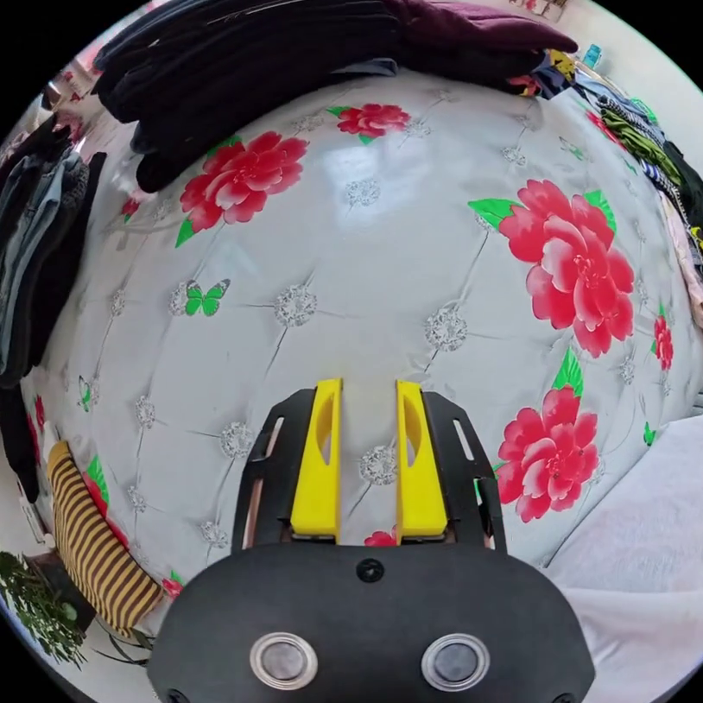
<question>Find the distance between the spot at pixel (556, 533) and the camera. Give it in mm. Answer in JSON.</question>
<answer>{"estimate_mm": 131}</answer>
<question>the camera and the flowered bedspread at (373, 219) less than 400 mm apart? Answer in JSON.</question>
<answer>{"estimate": true}</answer>
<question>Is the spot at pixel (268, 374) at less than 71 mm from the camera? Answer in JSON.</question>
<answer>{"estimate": false}</answer>
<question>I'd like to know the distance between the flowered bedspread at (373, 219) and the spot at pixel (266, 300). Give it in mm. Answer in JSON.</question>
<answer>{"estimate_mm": 98}</answer>
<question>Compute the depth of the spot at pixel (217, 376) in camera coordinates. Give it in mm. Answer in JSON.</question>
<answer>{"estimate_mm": 169}</answer>
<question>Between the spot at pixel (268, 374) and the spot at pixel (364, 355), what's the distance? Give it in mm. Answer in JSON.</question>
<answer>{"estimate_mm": 68}</answer>
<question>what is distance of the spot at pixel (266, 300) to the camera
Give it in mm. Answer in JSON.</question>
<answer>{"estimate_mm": 170}</answer>
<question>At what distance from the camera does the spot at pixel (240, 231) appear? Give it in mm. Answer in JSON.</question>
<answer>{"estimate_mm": 178}</answer>
